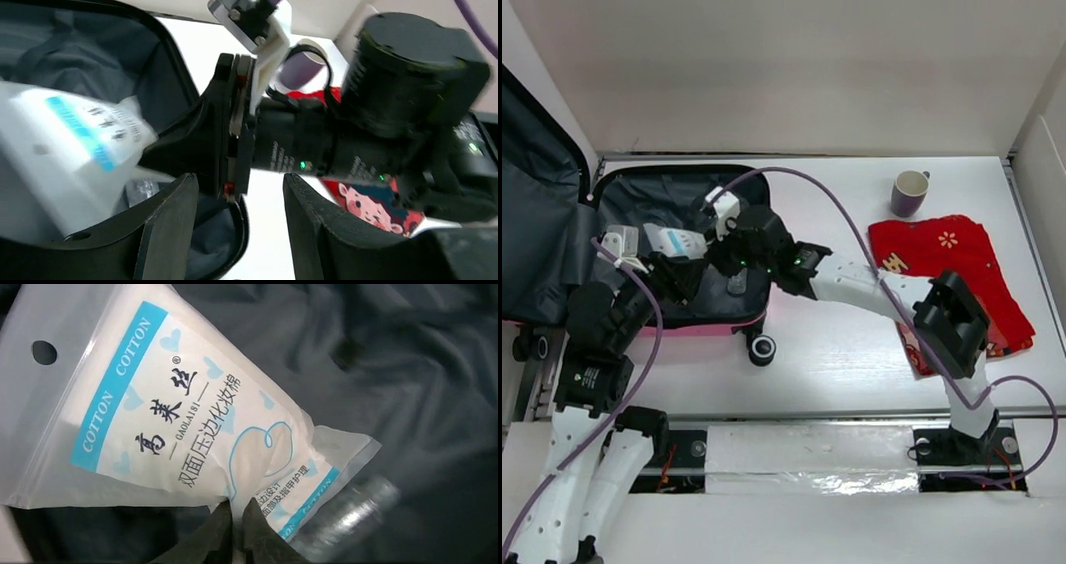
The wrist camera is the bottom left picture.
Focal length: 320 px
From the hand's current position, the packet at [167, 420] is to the left.
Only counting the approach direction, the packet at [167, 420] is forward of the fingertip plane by 0.008 metres.
